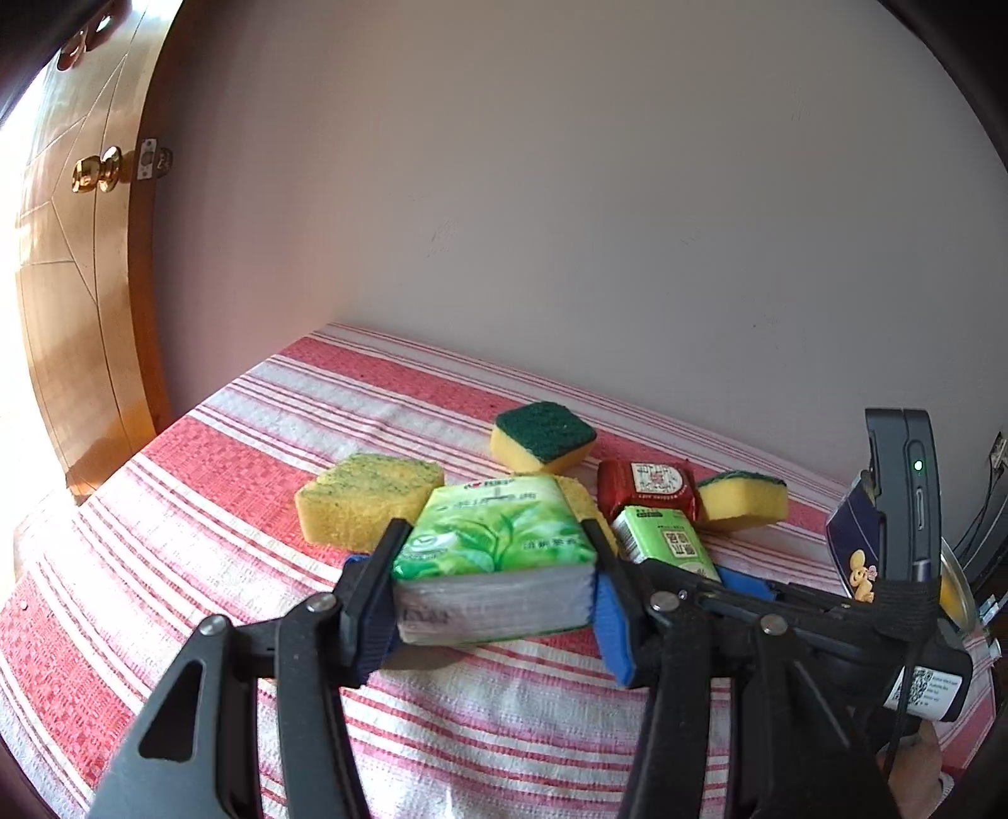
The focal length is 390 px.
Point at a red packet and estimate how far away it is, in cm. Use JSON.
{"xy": [624, 482], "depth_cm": 24.1}
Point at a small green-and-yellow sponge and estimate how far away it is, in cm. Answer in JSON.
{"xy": [544, 436], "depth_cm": 25.3}
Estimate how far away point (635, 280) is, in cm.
35.6
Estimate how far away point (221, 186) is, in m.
0.352
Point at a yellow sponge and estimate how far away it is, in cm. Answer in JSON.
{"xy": [351, 501], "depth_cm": 15.5}
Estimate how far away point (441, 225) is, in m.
0.361
